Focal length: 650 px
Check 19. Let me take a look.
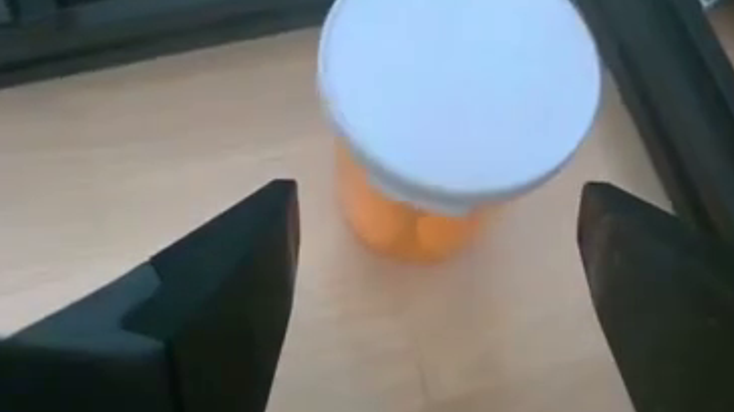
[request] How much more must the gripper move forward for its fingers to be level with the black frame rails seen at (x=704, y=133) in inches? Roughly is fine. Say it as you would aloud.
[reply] Two inches
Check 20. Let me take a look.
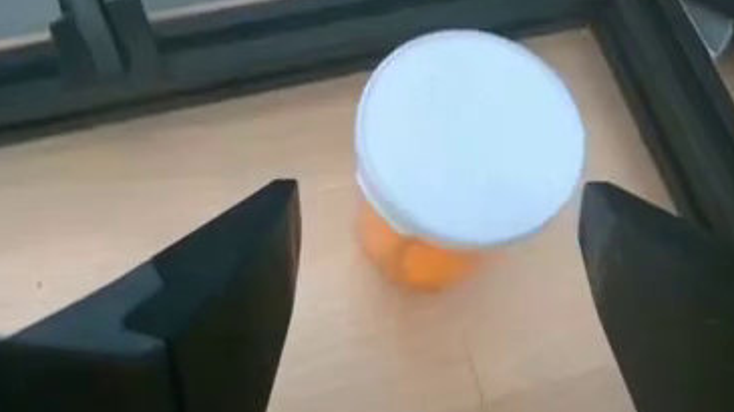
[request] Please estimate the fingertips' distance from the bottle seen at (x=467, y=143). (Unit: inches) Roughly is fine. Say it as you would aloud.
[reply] One inch
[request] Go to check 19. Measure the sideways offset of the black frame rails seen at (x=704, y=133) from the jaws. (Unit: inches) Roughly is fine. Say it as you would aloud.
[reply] Three inches right
